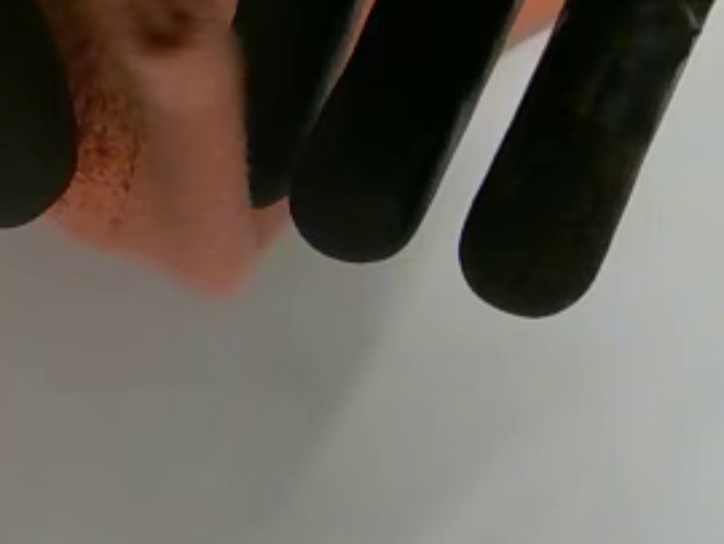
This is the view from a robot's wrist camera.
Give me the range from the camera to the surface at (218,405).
~20.1 cm
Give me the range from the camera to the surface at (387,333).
~21.8 cm
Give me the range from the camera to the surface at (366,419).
~21.3 cm
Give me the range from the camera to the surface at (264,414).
~20.5 cm
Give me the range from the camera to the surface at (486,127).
~24.3 cm
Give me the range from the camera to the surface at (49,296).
~19.1 cm
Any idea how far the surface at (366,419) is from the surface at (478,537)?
~3.4 cm
